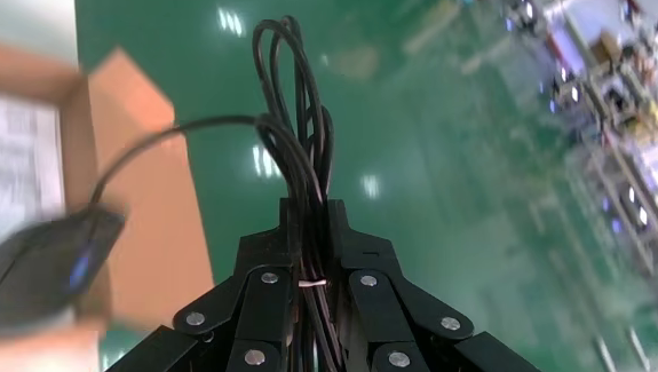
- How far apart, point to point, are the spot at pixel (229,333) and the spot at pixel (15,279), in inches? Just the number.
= 12.0
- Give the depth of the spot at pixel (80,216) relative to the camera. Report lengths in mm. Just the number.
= 368
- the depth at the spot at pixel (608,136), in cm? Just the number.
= 498.9
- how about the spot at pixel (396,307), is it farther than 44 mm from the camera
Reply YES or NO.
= YES.
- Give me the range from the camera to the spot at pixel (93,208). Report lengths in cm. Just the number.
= 37.4
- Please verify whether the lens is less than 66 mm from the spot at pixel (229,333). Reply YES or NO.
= NO.
